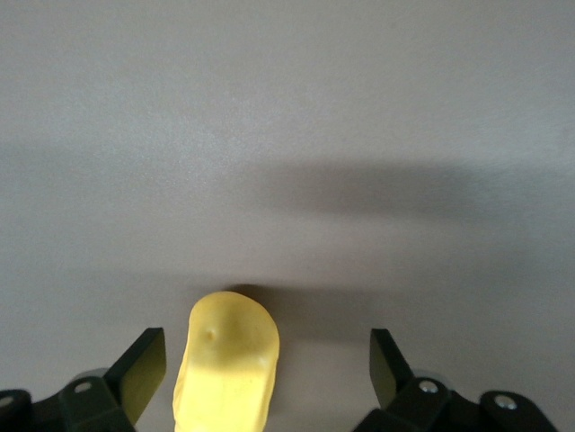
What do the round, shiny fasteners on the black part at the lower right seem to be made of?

They seem to be made of metal.

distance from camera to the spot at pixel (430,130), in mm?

The camera is 191 millimeters from the spot at pixel (430,130).

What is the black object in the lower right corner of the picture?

A gripper finger

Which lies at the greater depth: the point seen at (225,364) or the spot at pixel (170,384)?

That would be the spot at pixel (170,384).

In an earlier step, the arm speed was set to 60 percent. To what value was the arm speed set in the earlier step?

60 percent

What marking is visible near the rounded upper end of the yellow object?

A small dimple

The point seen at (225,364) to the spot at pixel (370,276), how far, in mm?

Just about 95 millimeters.

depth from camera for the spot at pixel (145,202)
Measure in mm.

Close to 209 millimeters.

